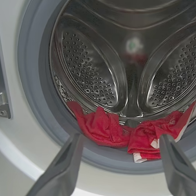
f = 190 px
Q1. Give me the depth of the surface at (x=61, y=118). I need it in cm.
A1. 31.5 centimeters

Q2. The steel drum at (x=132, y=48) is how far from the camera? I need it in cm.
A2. 57.2 centimeters

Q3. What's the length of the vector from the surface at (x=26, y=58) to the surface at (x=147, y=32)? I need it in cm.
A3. 37.5 centimeters

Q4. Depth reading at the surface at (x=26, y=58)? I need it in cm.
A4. 27.6 centimeters

